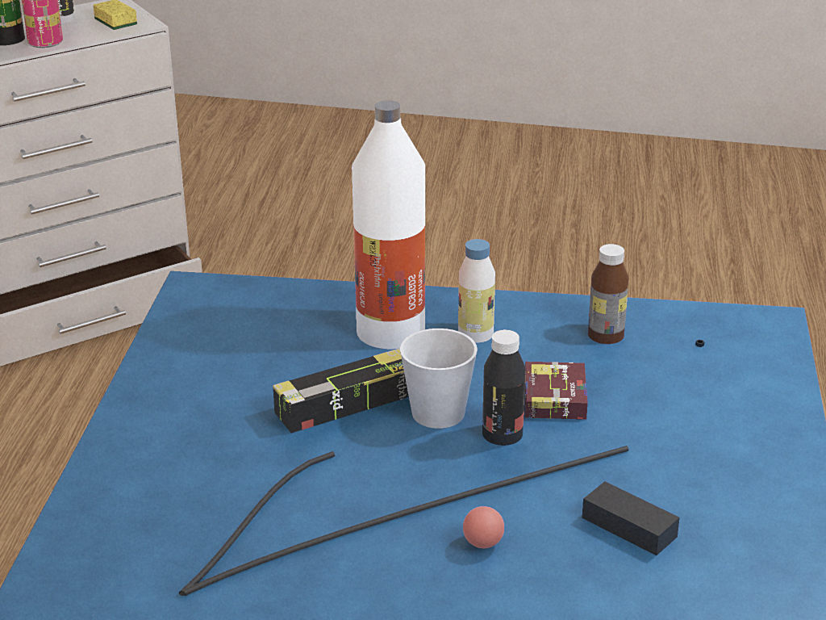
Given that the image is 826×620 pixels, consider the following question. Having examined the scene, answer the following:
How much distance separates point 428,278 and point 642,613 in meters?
2.22

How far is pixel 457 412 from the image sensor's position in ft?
5.68

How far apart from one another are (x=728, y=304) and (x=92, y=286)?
2.02m

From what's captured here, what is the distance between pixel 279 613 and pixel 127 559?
0.601 feet

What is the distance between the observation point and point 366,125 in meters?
4.43

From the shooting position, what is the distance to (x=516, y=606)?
1.48 metres

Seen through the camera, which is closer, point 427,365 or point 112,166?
point 427,365

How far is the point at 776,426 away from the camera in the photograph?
1.73 metres

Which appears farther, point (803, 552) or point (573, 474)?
point (573, 474)

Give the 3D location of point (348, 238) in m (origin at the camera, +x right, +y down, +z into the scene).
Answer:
(-0.164, -0.182, 3.823)

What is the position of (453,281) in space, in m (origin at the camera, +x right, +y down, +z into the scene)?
(0.099, -0.069, 3.632)

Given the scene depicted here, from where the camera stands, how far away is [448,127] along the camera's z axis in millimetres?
4408

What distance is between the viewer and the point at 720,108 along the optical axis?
14.010ft

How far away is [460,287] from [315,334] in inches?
7.77

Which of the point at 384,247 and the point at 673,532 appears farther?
the point at 384,247

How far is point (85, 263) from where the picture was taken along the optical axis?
11.152 ft

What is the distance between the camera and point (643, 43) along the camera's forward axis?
422.5cm

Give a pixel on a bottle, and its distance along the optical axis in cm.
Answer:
(608, 296), 185.3 cm
